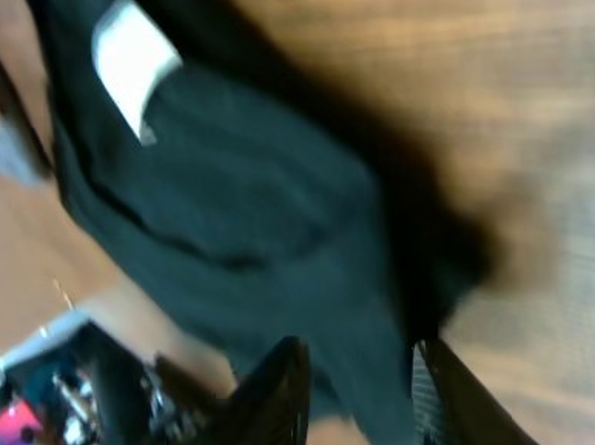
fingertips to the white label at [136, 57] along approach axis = 8.7 cm
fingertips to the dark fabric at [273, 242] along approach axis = 6.7 cm
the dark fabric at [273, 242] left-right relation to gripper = left
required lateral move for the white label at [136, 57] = left
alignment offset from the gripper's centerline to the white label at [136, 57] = left 7.1 cm and up 4.1 cm
